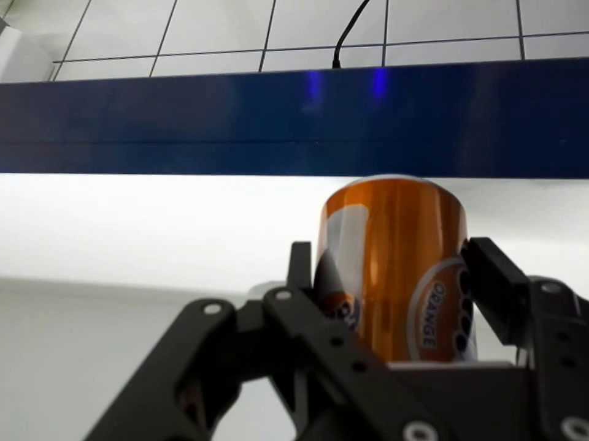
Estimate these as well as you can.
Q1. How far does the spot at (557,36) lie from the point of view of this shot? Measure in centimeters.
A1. 66.4

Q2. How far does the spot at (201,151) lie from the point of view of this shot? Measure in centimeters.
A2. 25.6

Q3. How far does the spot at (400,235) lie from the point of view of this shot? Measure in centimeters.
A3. 14.6

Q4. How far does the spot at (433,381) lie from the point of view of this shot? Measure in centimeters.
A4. 9.3

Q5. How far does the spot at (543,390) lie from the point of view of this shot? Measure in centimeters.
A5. 7.8

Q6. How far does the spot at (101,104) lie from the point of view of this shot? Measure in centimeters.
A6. 29.0

